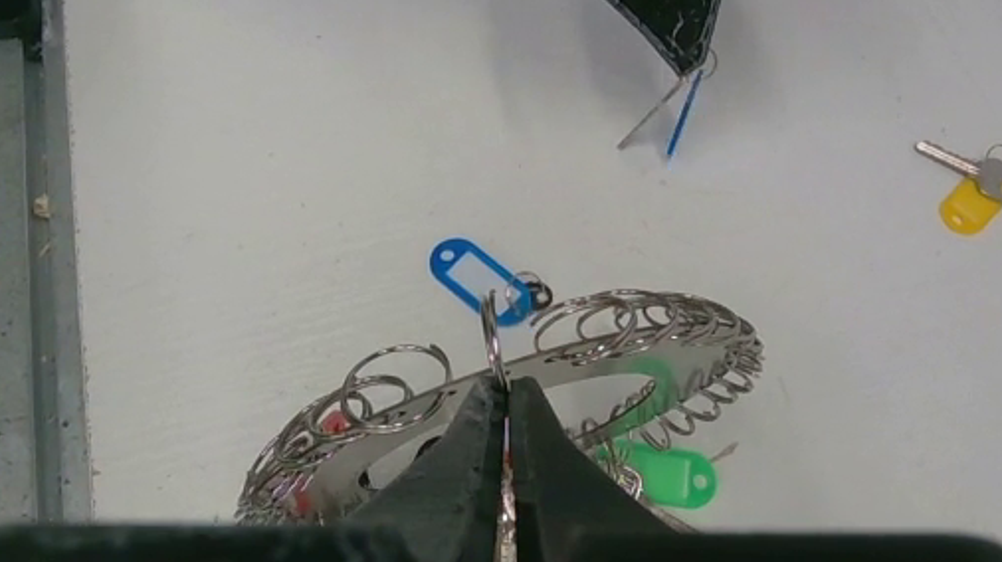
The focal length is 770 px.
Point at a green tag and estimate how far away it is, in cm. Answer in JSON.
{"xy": [678, 475], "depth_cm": 29.7}
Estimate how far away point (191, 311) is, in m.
0.305
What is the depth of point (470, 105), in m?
0.363
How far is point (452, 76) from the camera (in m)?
0.369
